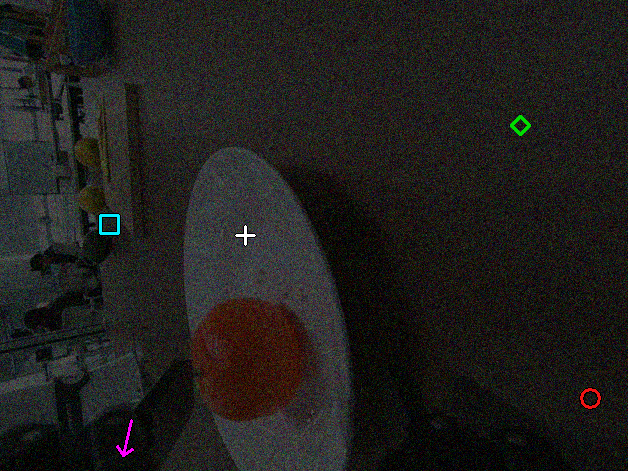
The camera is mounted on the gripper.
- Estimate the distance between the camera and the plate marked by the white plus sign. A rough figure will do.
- roughly 11 in
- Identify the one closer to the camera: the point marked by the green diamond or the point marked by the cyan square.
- the point marked by the green diamond
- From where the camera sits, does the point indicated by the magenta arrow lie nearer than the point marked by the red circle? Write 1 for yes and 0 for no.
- 1
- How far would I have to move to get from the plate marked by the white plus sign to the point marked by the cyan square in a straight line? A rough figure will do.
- roughly 33 in
